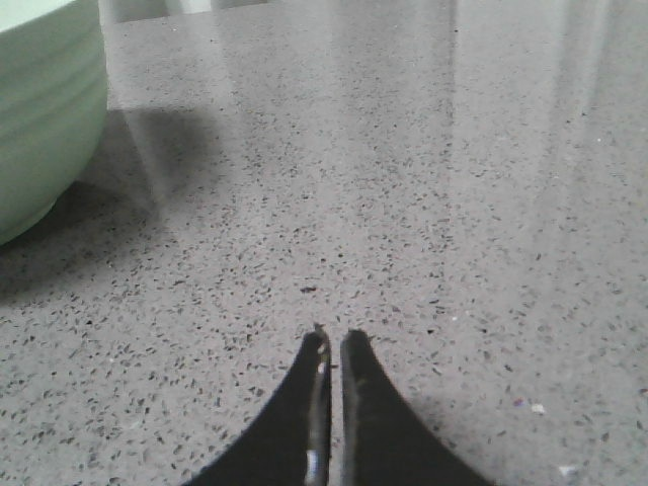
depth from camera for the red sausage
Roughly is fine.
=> not in this picture
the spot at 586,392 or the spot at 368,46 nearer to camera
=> the spot at 586,392
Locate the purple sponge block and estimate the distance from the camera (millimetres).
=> not in this picture
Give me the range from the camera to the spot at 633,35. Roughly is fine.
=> about 364 millimetres
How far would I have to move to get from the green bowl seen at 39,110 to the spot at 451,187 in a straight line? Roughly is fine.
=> about 176 millimetres
